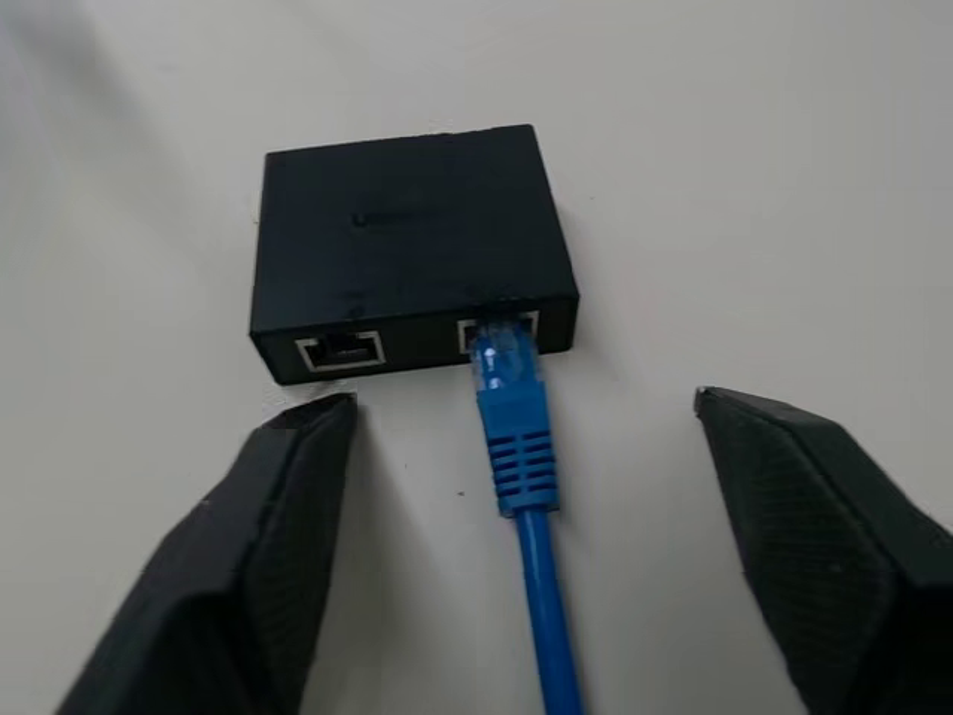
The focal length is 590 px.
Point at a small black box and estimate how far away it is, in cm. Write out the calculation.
Location: (395, 242)
Endpoints: (256, 271), (562, 234)
Size in the image = √((562 − 256)² + (271 − 234)²) = 308 px
True size ≈ 5.1 cm
Depth = focal length × true size ÷ size in the image = 590 × 5.1 ÷ 308 = 9.8 cm
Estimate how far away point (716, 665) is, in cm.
8.0
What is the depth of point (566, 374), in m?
0.10
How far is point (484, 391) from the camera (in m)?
0.09
